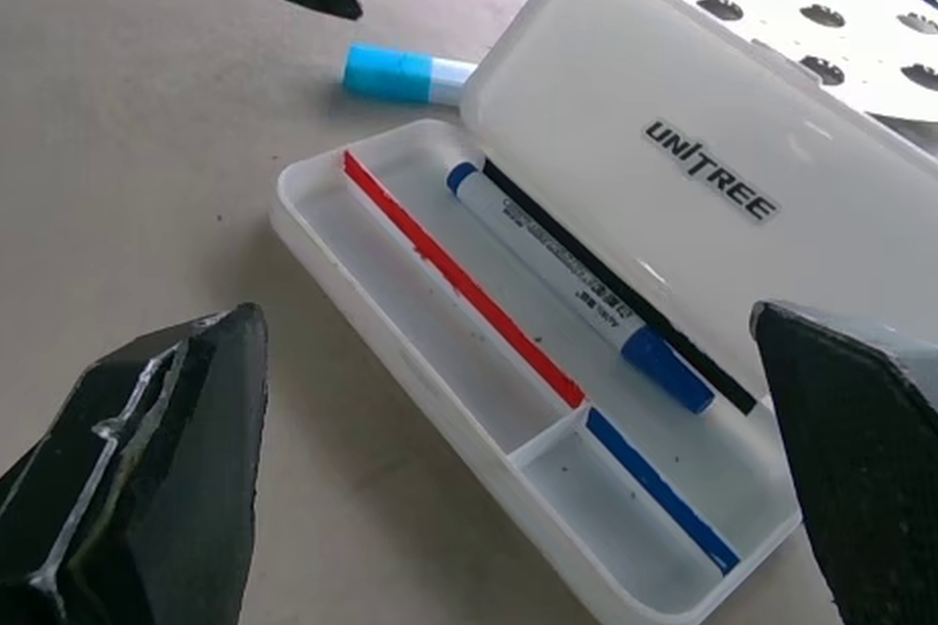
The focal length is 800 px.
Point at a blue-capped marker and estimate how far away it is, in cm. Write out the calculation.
Location: (553, 264)
Edge pixels: (454, 171), (706, 407)
Size in the image = sqrt((706 - 454)**2 + (407 - 171)**2) = 345 px
Physical size ~ 12.2 cm
Distance from the camera = focal length * physical size / size in the image = 800 * 12.2 / 345 = 28.3 cm
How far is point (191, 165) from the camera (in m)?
0.30
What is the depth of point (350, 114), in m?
0.33
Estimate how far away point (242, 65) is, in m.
0.34
